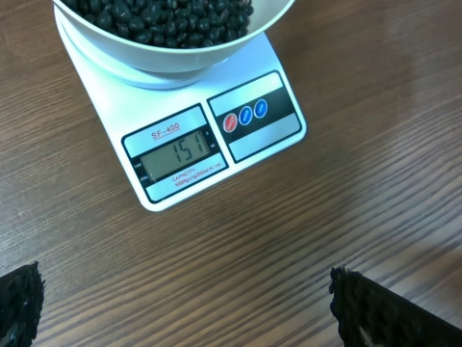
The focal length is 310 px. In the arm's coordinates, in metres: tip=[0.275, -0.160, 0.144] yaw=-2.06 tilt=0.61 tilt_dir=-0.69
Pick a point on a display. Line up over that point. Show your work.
Display: pixel (176, 160)
Going straight down, the gripper lands at: (165, 243)
Error right in the image: about 0.006 m
Error up in the image: about 0.063 m
Image right, in the arm's axes = (cos(yaw), sin(yaw)) = (cos(-2.06), sin(-2.06)) = (-0.470, -0.883)
Image up, in the arm's axes = (-sin(yaw), cos(yaw)) = (0.883, -0.470)
Move = error right * image right + error up * image up = 0.006 * (-0.470, -0.883) + 0.063 * (0.883, -0.470) = (0.053, -0.035) m
Goal = tip + move = (0.275, -0.160) + (0.053, -0.035) = (0.328, -0.195) m
Distance to move = sqrt(0.053^2 + (-0.035)^2) = 0.064 m
Lined up before moving (within 0.02 m)? 0.064 >= 0.02, so no
